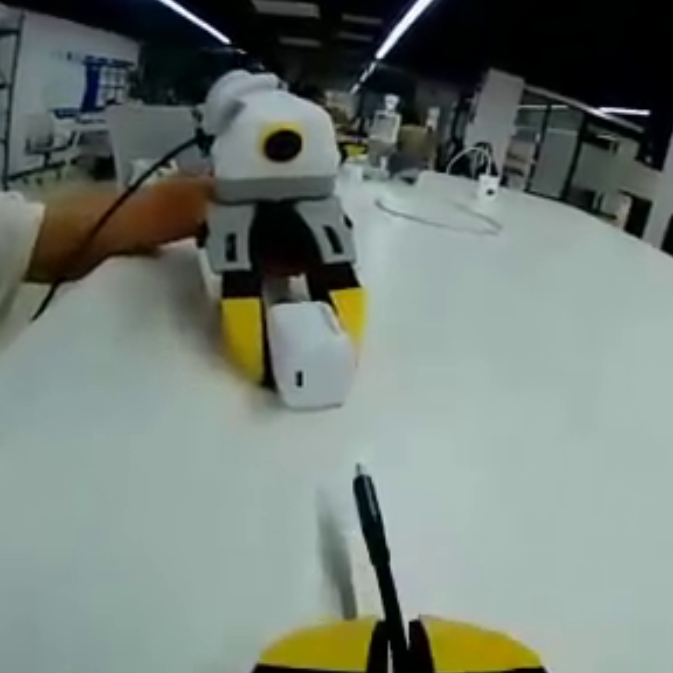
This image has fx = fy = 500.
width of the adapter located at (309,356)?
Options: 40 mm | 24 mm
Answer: 40 mm
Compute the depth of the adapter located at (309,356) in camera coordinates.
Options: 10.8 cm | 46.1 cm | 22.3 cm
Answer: 22.3 cm
